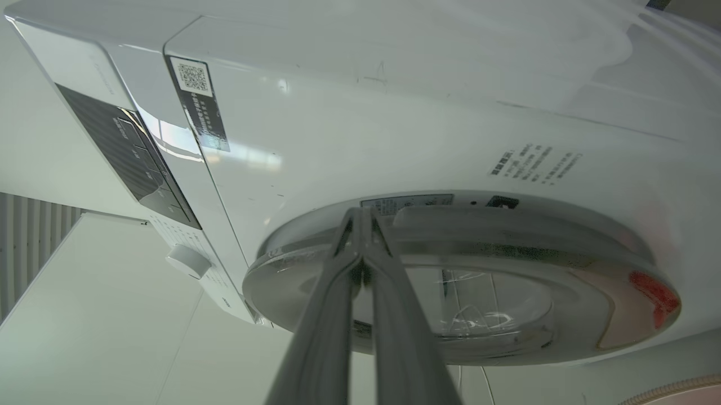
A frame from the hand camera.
the surface at (610, 385) to the surface at (210, 37) depth separation (millimetres): 383
the surface at (456, 78) z distance from camera (millimetres): 169
measured depth of the washing machine door seen at (507, 247) (millimetres): 181
the surface at (511, 219) camera distance (millimetres): 192
